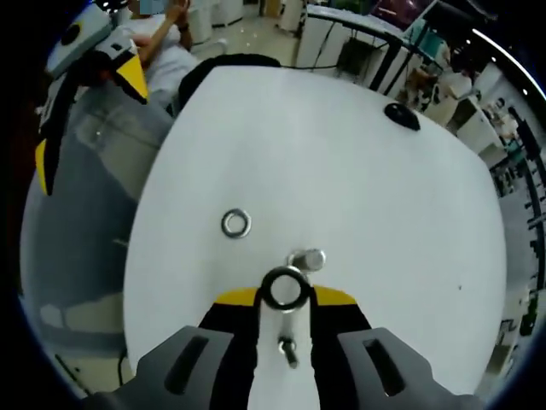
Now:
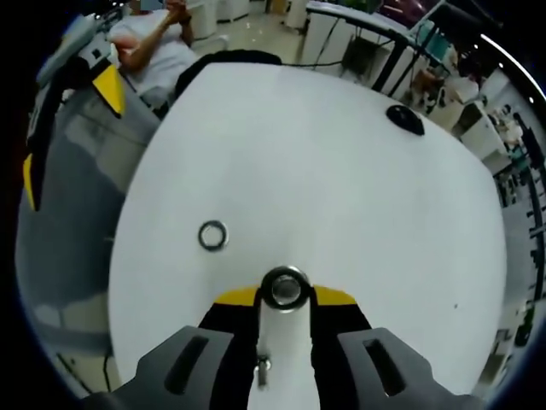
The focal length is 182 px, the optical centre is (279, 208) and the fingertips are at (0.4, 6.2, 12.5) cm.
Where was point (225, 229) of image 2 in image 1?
[247, 217]
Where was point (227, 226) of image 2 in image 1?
[248, 214]
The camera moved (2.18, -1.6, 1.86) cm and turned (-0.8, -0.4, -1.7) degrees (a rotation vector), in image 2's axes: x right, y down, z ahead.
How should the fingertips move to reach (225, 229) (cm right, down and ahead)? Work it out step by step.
In image 1: (247, 217)
Lens distortion: too large to triangulate
Estimated depth ≈ 19.2 cm
Right of the camera ≈ -5.9 cm
Down from the camera ≈ 2.3 cm
Offset = (right, down, depth) − fingertips = (-5.9, 2.3, 19.2) − (0.4, 6.2, 12.5) = (-6.3, -3.9, 6.7) cm
Between the fingers? no
